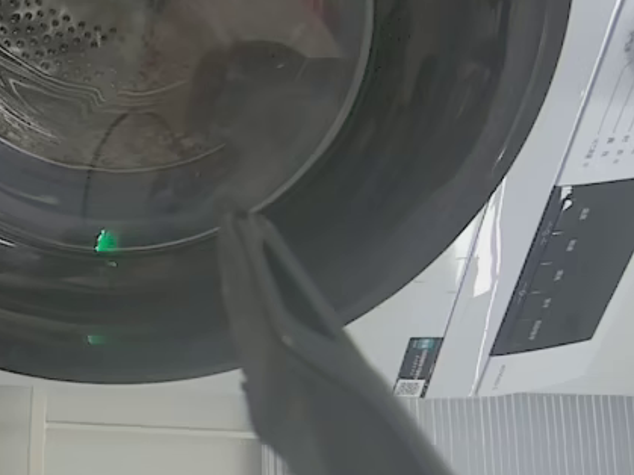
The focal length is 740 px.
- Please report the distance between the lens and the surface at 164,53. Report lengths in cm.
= 48.2
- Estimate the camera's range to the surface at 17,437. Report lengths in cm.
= 198.5
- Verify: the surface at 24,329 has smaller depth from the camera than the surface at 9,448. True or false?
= True.
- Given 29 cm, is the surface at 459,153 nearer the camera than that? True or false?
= False.
